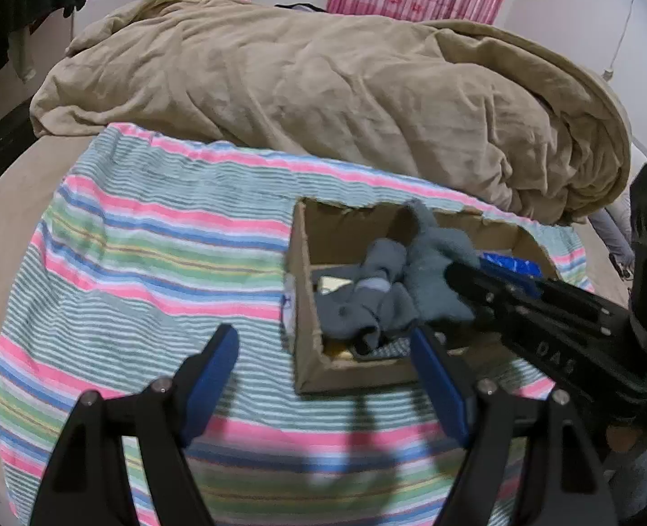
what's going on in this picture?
a robot gripper with blue pads is over a bed with a striped cloth on it, and another black gripper is reaching into an open cardboard box holding grey fabric items.
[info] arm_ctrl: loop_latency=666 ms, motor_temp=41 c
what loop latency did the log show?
666 ms
Of the rumpled tan duvet at pixel 324,101 and the open cardboard box at pixel 305,292, which sits deeper in the scene?
The rumpled tan duvet.
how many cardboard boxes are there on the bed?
there's one cardboard box.
What is the distance between the striped blanket at pixel 142,283 and the rumpled tan duvet at pixel 324,101, measured point to point?
Roughly 11.2 inches.
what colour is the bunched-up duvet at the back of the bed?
it's tan.
